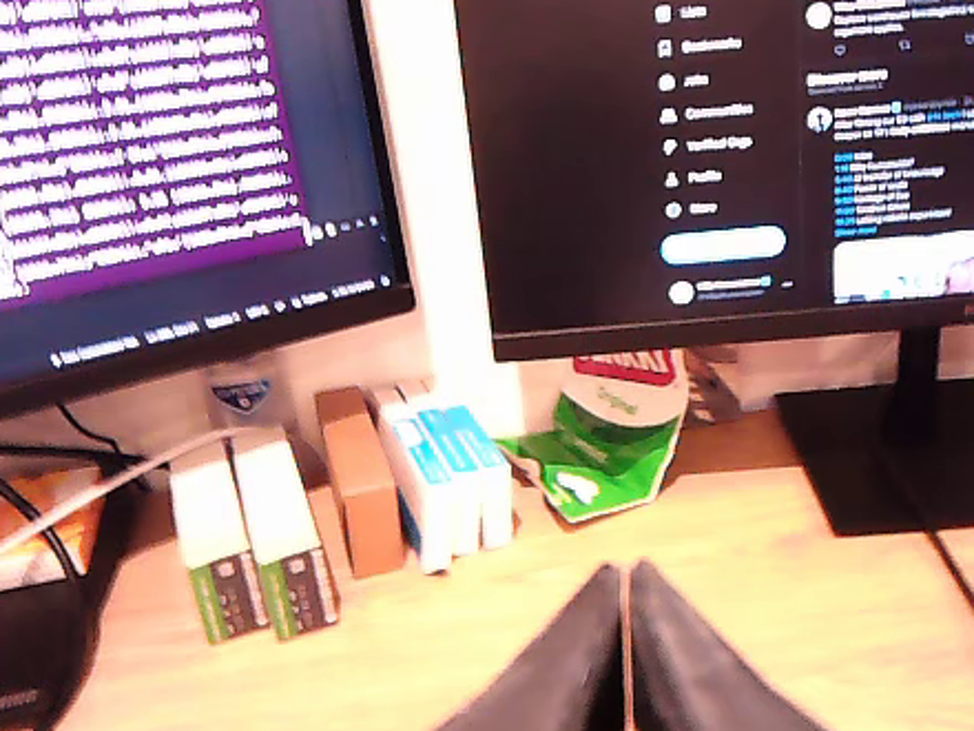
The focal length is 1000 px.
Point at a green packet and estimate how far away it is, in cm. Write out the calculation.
Location: (603, 461)
Opposite edges: (547, 499), (681, 357)
Apparent span = √((681 - 547)² + (499 - 357)²) = 195 px
Real span ≈ 12.1 cm
Distance = focal length · real span / apparent span = 1000 · 12.1 / 195 = 62.1 cm
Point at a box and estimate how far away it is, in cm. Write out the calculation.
Location: (361, 481)
Opposite edges: (334, 487), (390, 474)
Apparent span = √((390 - 334)² + (487 - 474)²) = 57 px
Real span ≈ 3.1 cm
Distance = focal length · real span / apparent span = 1000 · 3.1 / 57 = 54.4 cm
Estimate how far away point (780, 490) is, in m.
0.62
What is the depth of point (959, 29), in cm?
51.0
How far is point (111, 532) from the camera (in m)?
0.60
